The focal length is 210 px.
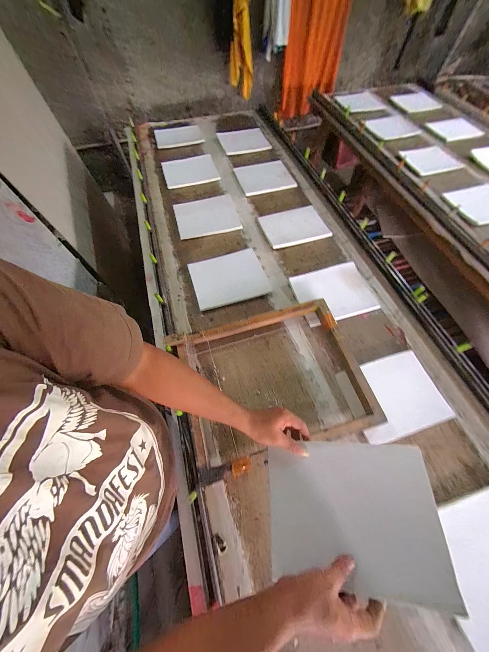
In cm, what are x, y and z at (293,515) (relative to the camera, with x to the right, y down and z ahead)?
(9.5, 36.5, 40.9)

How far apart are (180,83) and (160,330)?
6.124 ft

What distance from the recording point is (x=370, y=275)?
31.75 inches

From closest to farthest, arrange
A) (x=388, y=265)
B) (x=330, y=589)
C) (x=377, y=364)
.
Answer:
(x=330, y=589)
(x=377, y=364)
(x=388, y=265)

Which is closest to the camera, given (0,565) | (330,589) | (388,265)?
(0,565)

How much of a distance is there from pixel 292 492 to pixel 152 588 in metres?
0.590

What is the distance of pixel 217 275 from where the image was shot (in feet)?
2.619

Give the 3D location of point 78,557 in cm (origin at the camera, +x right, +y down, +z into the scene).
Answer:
(-17.1, 23.8, 21.8)

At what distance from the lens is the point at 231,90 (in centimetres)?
153.9

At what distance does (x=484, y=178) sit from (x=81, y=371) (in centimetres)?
166.9

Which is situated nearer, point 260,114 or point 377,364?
point 377,364

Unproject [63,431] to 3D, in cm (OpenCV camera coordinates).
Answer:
(-19.5, 11.3, 22.8)

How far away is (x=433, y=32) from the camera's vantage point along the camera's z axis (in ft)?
4.735

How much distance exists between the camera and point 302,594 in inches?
11.98

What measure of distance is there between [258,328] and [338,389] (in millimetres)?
301

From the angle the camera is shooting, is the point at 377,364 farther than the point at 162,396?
Yes

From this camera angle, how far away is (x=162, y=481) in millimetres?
381

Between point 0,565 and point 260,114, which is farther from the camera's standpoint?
point 260,114

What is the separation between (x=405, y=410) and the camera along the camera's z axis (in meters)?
0.570

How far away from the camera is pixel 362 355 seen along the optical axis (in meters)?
0.670

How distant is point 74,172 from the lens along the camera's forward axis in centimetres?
134.0

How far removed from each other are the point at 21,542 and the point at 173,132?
162.6 centimetres

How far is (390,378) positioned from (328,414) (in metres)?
0.209
